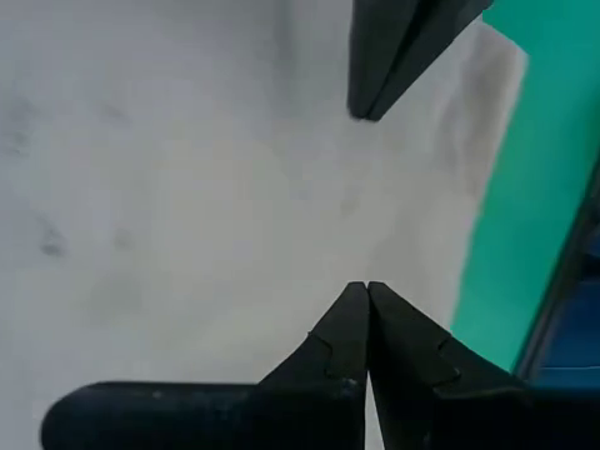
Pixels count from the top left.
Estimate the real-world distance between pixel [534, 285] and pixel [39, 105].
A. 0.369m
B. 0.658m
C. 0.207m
A.
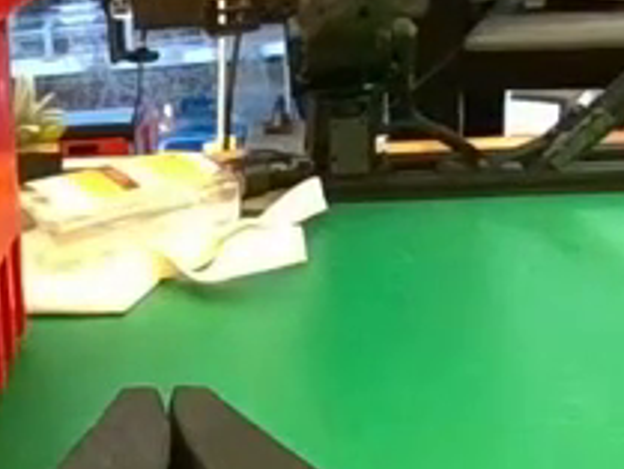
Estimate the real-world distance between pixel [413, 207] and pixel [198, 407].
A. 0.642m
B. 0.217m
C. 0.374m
A.
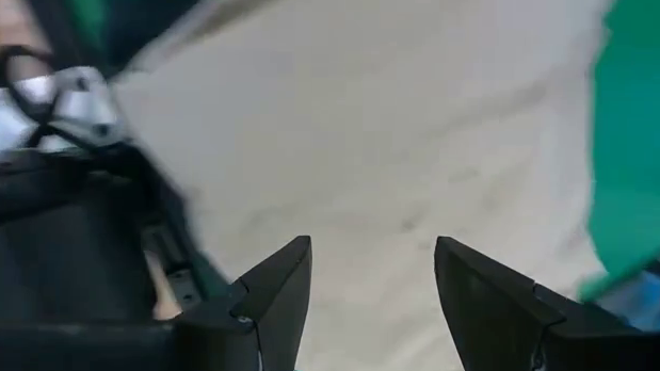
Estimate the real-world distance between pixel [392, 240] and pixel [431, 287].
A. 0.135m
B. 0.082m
B.
